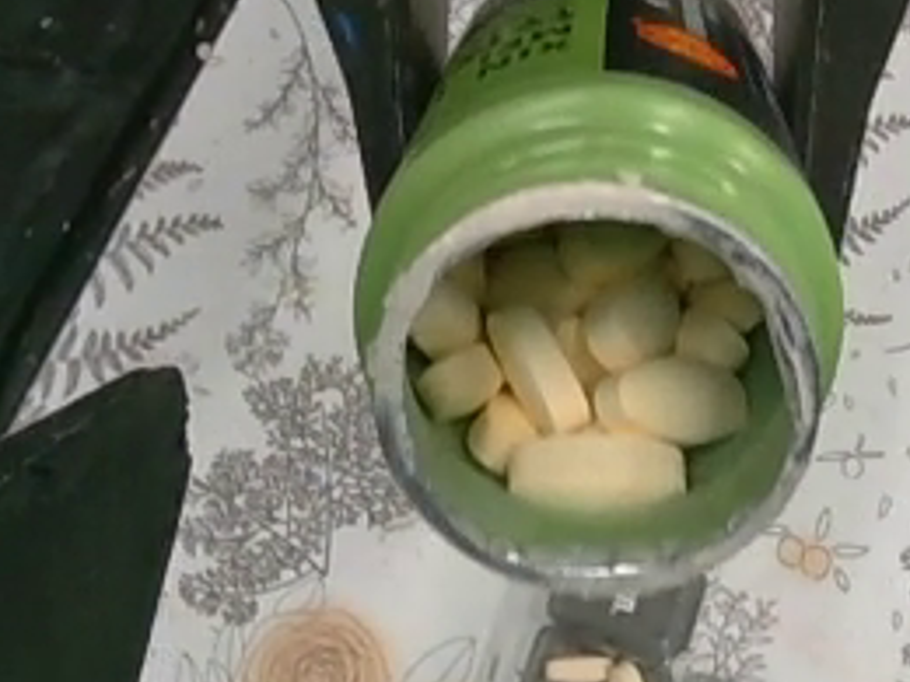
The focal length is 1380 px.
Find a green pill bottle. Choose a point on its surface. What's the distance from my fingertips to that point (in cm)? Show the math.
Where the fingertips would meet: at (573, 402), depth ≈ 14.9 cm
Green pill bottle: at (603, 96), depth ≈ 12.9 cm
Forward = object depth − fingertip depth = 12.9 − 14.9 = -2.0 cm
Right of the fingertips ≈ 0.3 cm
Down from the fingertips ≈ -3.1 cm
Total distance = √(forward² + right² + down²) = √((-2.0)² + 0.3² + (-3.1)²) = 3.7 cm
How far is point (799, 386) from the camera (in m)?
0.123
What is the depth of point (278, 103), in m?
0.437
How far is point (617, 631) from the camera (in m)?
0.369
